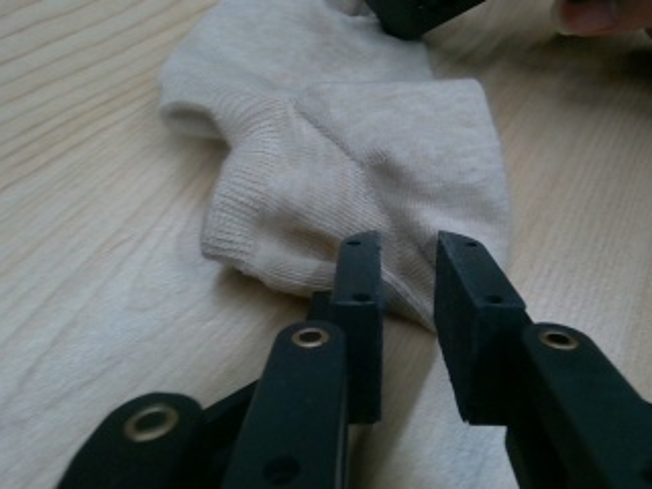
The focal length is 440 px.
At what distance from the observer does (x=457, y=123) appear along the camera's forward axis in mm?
111

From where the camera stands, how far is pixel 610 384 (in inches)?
2.17

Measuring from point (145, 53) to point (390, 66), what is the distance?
0.081 m

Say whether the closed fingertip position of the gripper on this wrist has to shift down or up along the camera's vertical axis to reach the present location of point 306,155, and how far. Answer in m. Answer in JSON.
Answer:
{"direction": "up", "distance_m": 0.030}

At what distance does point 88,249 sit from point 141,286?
1.6 centimetres

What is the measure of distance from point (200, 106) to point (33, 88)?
0.210 feet

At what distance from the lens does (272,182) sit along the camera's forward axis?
0.105 metres

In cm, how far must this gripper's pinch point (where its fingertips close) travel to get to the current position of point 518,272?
3.9

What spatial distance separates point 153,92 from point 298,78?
45 mm

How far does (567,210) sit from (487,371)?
0.303 feet

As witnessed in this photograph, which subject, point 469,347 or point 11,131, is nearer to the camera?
point 469,347

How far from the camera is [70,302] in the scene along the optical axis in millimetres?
106

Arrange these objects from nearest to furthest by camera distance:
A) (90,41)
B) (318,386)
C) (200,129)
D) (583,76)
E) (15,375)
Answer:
1. (318,386)
2. (15,375)
3. (200,129)
4. (90,41)
5. (583,76)

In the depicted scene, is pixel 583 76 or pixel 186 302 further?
pixel 583 76

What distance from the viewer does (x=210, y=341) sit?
4.13 inches

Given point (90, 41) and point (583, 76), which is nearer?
point (90, 41)

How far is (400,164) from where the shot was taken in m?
0.106

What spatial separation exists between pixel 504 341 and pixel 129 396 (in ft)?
0.254

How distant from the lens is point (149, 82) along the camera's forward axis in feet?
0.466

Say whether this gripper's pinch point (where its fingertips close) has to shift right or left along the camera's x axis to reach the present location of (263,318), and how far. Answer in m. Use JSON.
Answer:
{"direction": "left", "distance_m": 0.035}

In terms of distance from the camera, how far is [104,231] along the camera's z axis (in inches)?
4.54

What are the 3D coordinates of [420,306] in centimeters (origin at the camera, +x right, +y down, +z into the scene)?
(2.2, 1.4, 10.1)

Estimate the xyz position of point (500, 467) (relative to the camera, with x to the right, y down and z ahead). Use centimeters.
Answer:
(4.1, 5.2, 9.9)

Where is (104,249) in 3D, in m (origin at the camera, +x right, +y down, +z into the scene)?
(-0.054, 0.001, 0.113)

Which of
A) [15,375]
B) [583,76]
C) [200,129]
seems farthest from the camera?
[583,76]

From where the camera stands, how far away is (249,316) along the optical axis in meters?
0.109

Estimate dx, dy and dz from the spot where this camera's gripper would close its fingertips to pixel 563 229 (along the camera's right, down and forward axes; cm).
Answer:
(5.6, -1.2, 2.3)
